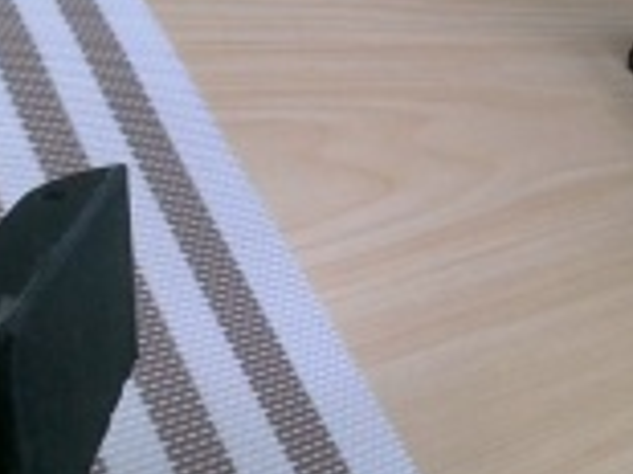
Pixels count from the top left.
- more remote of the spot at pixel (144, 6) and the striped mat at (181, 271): spot at pixel (144, 6)
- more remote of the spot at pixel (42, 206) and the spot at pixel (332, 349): spot at pixel (332, 349)
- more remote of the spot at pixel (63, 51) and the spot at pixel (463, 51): spot at pixel (463, 51)
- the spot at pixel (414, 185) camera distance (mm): 246
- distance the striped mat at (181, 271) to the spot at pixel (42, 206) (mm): 105
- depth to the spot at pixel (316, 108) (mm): 250
